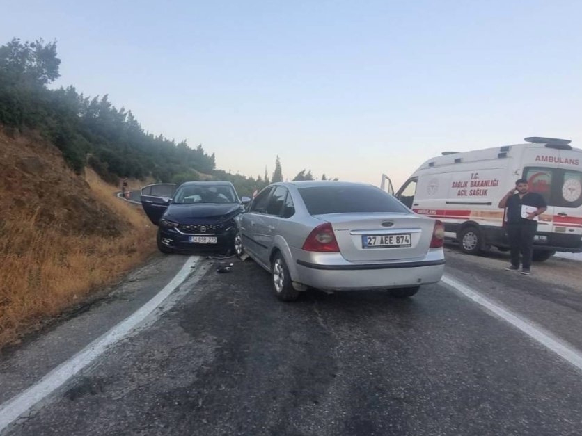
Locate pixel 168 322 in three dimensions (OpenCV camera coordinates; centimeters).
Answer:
(-123, 105, 440)

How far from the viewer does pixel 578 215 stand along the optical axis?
10849 millimetres

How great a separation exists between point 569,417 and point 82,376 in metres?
3.21

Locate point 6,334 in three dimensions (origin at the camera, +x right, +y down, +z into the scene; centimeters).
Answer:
(-262, 108, 385)

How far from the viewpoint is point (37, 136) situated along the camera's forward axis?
40.3 feet

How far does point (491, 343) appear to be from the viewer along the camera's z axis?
435 centimetres

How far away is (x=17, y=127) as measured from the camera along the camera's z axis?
11377mm

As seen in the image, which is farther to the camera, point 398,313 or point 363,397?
point 398,313

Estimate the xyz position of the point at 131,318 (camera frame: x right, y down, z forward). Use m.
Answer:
(-1.63, 1.03, 4.43)

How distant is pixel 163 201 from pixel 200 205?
5.04 feet

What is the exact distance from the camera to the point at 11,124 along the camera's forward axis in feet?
36.6

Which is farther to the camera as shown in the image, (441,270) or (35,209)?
(35,209)

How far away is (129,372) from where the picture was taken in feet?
10.6

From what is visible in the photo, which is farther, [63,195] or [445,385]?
[63,195]

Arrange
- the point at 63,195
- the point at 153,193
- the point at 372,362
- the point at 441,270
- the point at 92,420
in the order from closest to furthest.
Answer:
the point at 92,420 → the point at 372,362 → the point at 441,270 → the point at 63,195 → the point at 153,193

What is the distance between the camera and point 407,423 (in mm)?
2828

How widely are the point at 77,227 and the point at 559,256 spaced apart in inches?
537

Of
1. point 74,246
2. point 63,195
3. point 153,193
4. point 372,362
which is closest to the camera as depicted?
point 372,362

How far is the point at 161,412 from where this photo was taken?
273 centimetres

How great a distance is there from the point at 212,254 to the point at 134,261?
4.99ft

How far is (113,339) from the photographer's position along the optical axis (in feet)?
12.5

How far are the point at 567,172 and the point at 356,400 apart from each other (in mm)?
9789

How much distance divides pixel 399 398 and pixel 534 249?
9616mm
